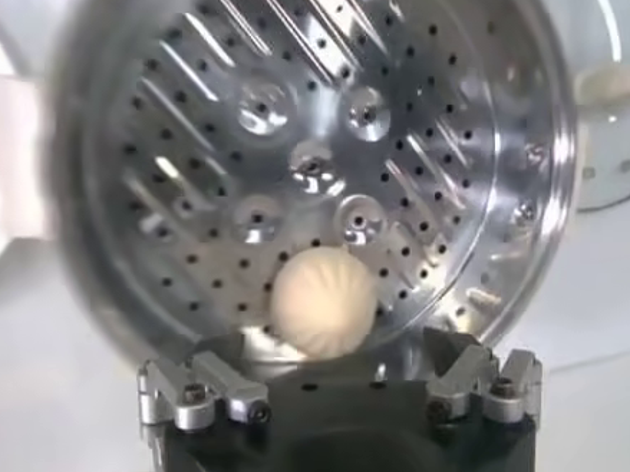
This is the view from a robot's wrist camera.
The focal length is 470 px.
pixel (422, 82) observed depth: 0.332 m
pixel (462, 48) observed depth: 0.332 m
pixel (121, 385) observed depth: 0.476 m
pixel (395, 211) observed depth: 0.346 m
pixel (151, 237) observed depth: 0.311 m
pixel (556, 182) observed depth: 0.296 m
